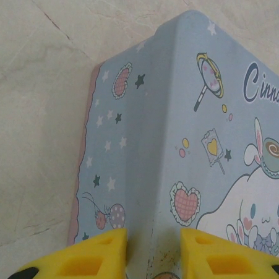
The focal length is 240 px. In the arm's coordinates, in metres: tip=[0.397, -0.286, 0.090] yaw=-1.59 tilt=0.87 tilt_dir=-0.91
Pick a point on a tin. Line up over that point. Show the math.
Tin: pixel (161, 124)
Spot straight below the gripper: (153, 241)
Gap right in the picture ≈ 0.002 m
Gap up in the picture ≈ 0.045 m
Picture right, in the arm's axes = (cos(yaw), sin(yaw)) = (cos(-1.59), sin(-1.59)) = (-0.019, -1.000)
Picture up, in the arm's axes = (-sin(yaw), cos(yaw)) = (1.000, -0.019)
Move = gap right · picture right + gap up · picture up = 0.002 · (-0.019, -1.000) + 0.045 · (1.000, -0.019) = (0.045, -0.003) m
Target = tip + move = (0.397, -0.286) + (0.045, -0.003) = (0.442, -0.289) m
Distance to move = √(0.045² + (-0.003)²) = 0.045 m
Already lined up (within 0.02 m)? 0.045 ≥ 0.02, so no
